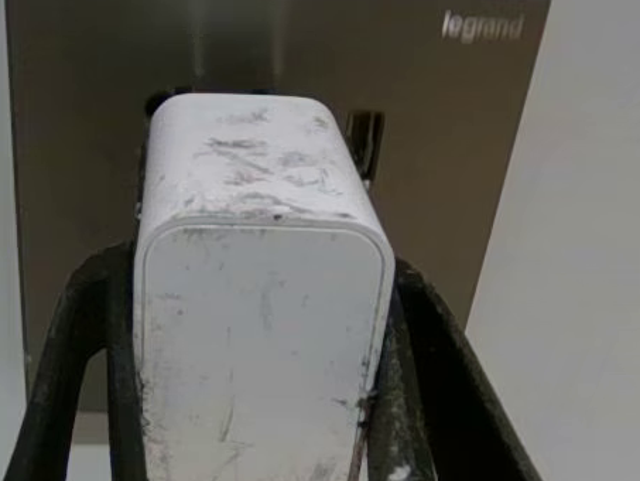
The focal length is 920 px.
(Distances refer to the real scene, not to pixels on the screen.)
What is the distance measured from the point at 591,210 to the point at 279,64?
2.96 inches

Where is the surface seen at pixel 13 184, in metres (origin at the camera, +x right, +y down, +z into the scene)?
(-0.060, -0.011, 0.173)

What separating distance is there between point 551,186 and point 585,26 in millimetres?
31

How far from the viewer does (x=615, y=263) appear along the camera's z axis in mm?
206

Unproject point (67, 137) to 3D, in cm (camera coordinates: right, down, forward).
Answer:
(-4.5, -1.8, 16.2)

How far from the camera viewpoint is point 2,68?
0.537 ft

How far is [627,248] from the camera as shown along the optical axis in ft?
0.670

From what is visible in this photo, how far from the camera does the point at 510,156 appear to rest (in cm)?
17.8

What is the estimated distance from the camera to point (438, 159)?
0.576ft

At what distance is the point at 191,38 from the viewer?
6.25 inches

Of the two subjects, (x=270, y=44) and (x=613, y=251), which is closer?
(x=270, y=44)

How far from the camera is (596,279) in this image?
0.206 meters

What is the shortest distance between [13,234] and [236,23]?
6.1cm

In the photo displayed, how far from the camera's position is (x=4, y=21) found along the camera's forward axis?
15.4 cm

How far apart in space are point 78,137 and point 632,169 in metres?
0.110

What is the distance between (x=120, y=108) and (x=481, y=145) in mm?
65

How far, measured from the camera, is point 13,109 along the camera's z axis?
0.522ft

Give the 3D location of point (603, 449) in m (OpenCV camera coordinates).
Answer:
(0.065, 0.049, 0.226)
